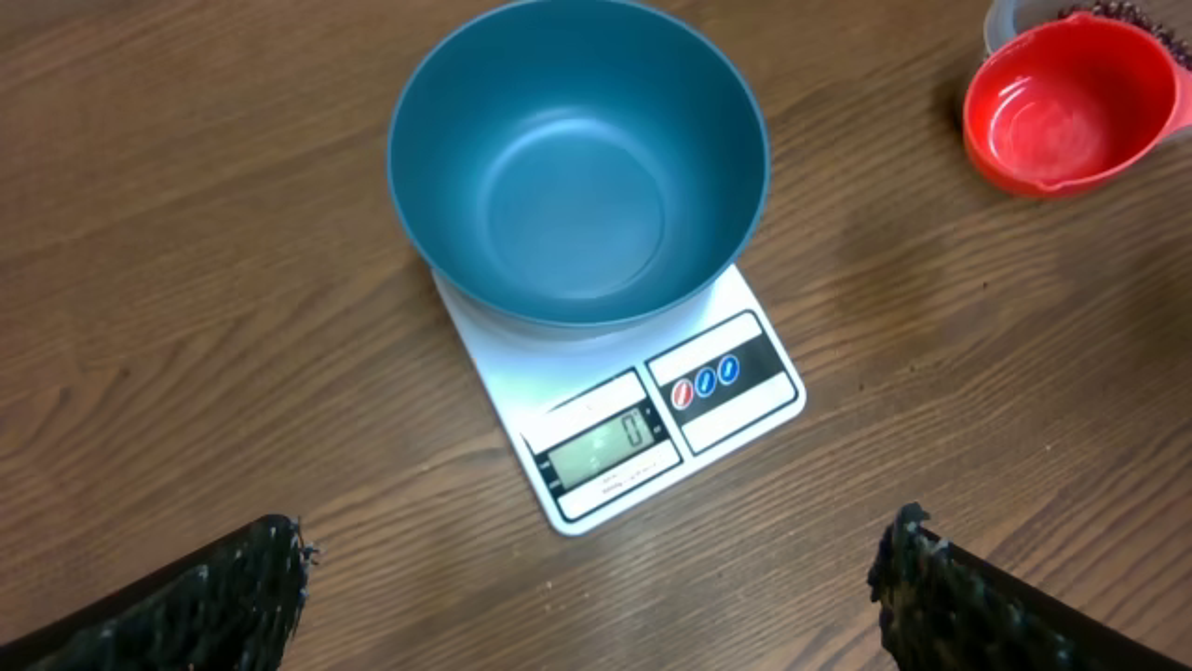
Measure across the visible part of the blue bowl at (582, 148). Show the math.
Real size ≈ 16.7 cm
Opposite edges: (388, 163), (768, 163)
Apparent size = 768 − 388 = 380 px
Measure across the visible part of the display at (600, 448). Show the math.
Real size ≈ 5.3 cm
Opposite edges: (555, 472), (646, 424)
Apparent size = √((646 − 555)² + (472 − 424)²) = 103 px
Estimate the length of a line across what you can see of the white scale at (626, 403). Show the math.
Real size ≈ 15.3 cm
Opposite edges: (496, 411), (748, 285)
Apparent size = √((748 − 496)² + (411 − 285)²) = 282 px
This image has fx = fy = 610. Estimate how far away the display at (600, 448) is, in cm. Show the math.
Depth = focal length × real size / apparent size = 610 × 5.3 / 103 = 31.4 cm
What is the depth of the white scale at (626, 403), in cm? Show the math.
Depth = focal length × real size / apparent size = 610 × 15.3 / 282 = 33.1 cm
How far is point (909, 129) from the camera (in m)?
0.402
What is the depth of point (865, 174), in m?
0.389
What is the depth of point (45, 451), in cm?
31.7
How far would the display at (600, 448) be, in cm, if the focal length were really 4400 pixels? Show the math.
Depth = focal length × real size / apparent size = 4400 × 5.3 / 103 = 226.4 cm
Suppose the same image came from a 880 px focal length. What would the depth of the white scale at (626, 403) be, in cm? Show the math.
Depth = focal length × real size / apparent size = 880 × 15.3 / 282 = 47.7 cm
